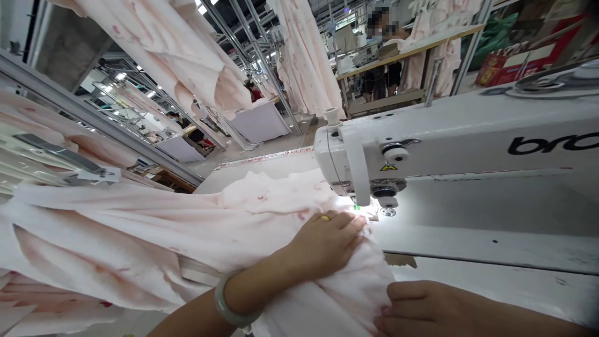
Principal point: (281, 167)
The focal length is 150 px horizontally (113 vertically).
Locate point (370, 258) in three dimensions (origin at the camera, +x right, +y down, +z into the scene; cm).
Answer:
(12.6, 17.0, 20.6)

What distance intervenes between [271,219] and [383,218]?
21.9cm

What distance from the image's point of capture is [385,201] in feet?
0.52

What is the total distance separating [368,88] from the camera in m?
2.09

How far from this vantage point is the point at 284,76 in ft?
7.23

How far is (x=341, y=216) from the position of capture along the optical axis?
0.782 feet

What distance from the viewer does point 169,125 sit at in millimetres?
2805

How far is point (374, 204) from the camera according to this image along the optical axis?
282mm

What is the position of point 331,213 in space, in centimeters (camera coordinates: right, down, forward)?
(8.4, 10.2, 24.7)

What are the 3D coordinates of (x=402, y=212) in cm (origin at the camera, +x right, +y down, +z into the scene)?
(21.0, 10.3, 25.2)

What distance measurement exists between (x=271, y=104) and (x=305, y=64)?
1.22 meters

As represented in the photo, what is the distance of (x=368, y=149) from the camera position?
138 mm

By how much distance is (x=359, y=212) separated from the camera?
0.27 meters

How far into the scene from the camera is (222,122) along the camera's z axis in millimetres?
2501
